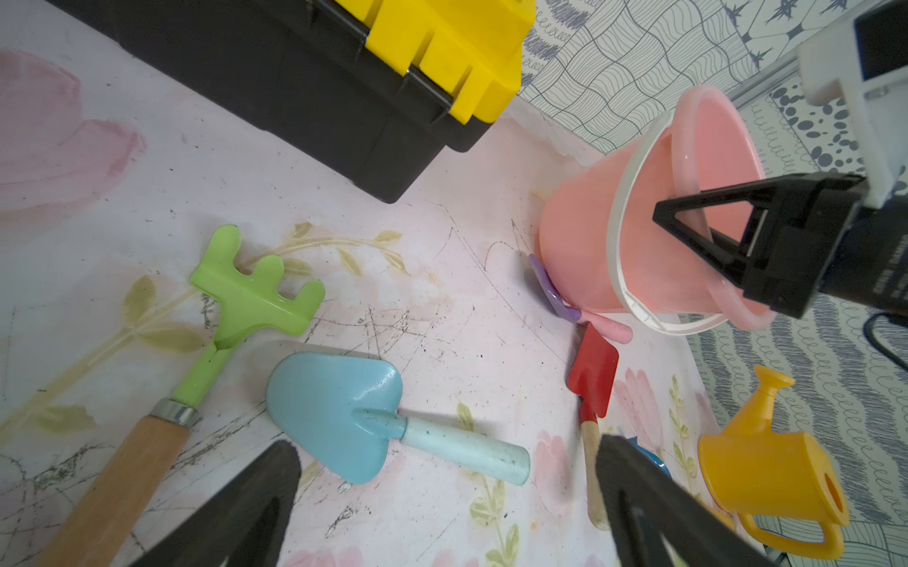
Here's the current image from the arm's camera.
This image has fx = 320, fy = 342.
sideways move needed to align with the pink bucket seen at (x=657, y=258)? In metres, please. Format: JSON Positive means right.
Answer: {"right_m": 0.182}
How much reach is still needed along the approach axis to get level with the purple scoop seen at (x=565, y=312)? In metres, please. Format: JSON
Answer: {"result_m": 0.252}
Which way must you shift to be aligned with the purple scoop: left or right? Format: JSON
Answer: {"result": "right"}
